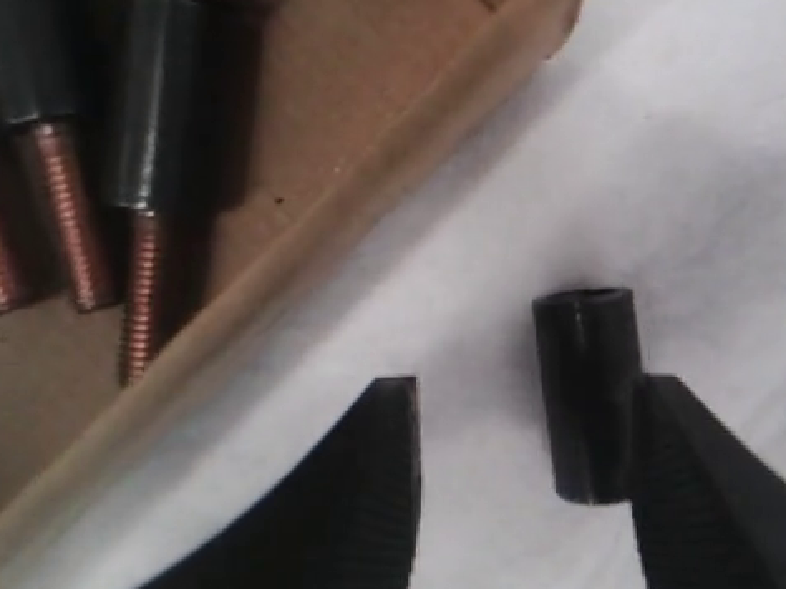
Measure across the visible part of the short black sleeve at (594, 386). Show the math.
Real size ~ 3.6 cm
Edges: (583, 289), (608, 504)
Size in the image = sqrt((608 - 583)**2 + (504 - 289)**2) = 216 px
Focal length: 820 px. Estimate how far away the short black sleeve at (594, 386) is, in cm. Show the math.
Depth = focal length * real size / size in the image = 820 * 3.6 / 216 = 13.7 cm
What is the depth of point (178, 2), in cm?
13.2
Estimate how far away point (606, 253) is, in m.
0.148
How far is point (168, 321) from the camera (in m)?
0.136
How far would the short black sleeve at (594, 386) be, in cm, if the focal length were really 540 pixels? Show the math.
Depth = focal length * real size / size in the image = 540 * 3.6 / 216 = 9.0 cm
